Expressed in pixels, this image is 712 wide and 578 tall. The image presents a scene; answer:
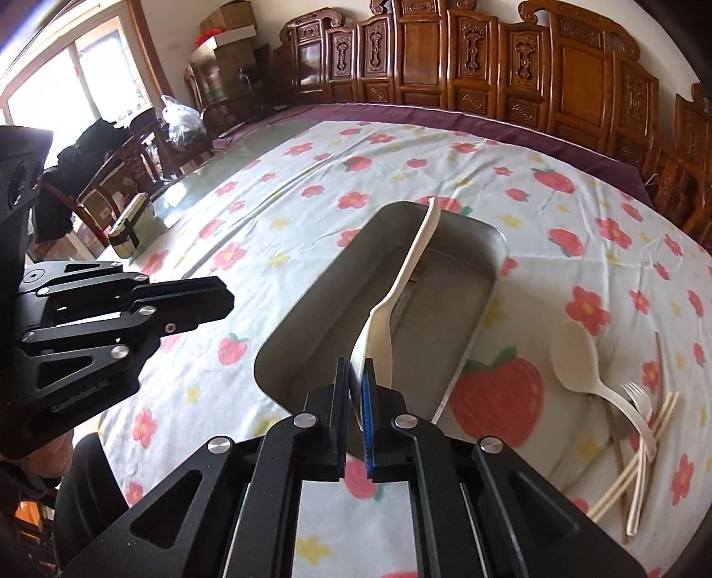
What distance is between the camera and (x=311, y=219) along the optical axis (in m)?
0.350

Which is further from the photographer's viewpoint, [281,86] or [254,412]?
[281,86]

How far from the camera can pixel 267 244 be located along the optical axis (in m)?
0.336

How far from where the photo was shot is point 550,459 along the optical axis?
138mm

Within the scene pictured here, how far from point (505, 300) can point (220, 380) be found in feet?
0.909

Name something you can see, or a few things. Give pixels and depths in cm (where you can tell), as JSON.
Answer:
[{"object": "table", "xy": [312, 147], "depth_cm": 52.5}, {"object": "white plastic fork", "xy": [637, 396]}, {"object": "cream spoon", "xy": [579, 360], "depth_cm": 17.5}, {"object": "white spatula", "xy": [403, 280]}, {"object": "small dark box", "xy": [129, 227], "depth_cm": 41.2}, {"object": "grey rectangular tray", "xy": [312, 311], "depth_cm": 21.1}]

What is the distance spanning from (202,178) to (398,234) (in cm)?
59.2

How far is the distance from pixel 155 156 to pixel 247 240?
1324 mm

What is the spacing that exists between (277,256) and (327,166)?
226 millimetres

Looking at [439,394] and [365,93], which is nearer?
[439,394]

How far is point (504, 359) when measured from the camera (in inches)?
7.68

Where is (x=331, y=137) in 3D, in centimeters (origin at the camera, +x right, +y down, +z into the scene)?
(-5.2, -36.9, 54.4)

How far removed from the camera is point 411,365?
20.9cm

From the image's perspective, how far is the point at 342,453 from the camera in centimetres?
7.2

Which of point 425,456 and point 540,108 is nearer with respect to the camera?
point 425,456

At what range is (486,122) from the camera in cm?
77.5

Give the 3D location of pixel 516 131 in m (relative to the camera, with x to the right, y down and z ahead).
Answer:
(0.579, -0.602, 0.713)

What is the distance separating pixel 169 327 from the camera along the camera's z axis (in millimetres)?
101
